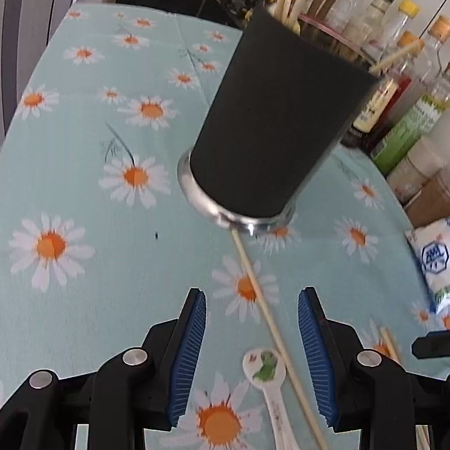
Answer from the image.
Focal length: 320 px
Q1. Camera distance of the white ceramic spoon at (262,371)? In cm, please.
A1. It's 19.9 cm away.

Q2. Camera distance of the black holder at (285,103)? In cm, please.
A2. It's 19.7 cm away.

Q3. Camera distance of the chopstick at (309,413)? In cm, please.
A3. It's 19.1 cm away.

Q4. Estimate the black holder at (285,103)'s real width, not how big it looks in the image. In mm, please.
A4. 94 mm

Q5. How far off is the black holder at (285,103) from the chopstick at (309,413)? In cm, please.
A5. That's roughly 20.9 cm.

